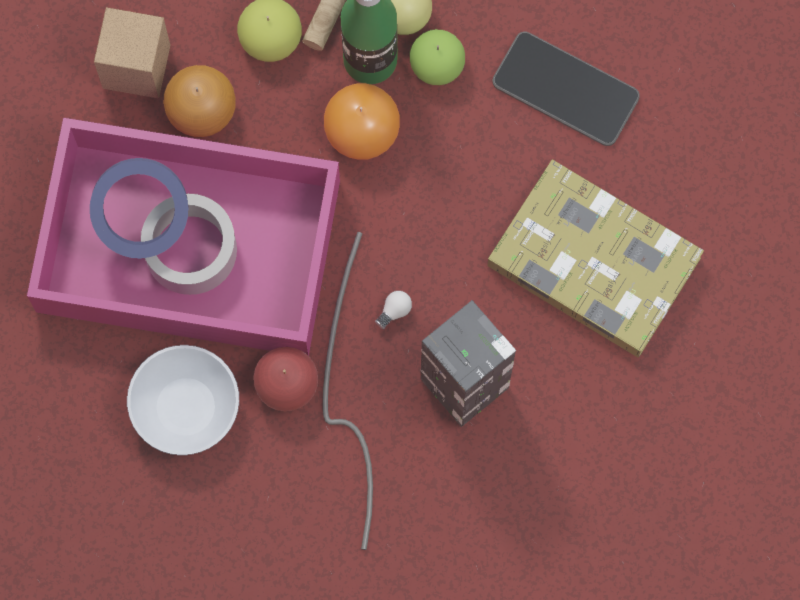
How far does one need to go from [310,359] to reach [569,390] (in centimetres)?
28.2

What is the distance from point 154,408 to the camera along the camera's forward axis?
117.53 inches

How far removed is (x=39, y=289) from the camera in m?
2.94

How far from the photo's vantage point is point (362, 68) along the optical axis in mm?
3026

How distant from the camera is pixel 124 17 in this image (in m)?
3.00

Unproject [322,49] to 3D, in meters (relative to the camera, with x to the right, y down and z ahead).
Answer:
(-0.086, -0.277, 3.074)

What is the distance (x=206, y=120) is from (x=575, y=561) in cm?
61.8

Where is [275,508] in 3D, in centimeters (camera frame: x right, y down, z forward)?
(-13.3, 22.2, 296.6)

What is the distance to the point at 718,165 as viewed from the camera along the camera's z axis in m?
3.06

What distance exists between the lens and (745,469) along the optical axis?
9.765ft

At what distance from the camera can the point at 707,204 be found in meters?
3.04

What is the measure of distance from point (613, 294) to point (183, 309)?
0.47m

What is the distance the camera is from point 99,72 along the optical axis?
9.905 ft

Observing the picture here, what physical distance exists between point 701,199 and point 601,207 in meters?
0.12

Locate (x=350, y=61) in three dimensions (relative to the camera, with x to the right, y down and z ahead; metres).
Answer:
(-0.054, -0.260, 3.027)

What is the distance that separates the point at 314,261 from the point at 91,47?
0.37 m

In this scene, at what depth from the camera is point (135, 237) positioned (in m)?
3.03

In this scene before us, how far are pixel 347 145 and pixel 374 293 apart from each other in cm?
16.4
